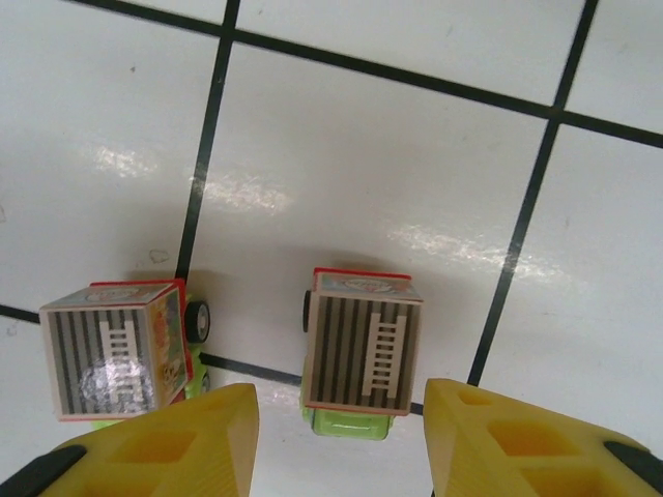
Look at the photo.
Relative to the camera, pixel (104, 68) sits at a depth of 0.121 m.
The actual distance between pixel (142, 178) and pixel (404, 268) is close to 0.086 m.
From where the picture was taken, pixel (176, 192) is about 0.126 m away.
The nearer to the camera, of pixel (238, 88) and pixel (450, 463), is pixel (450, 463).
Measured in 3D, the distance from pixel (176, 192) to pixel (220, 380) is 0.063 m.
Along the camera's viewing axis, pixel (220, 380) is 0.135 m out.
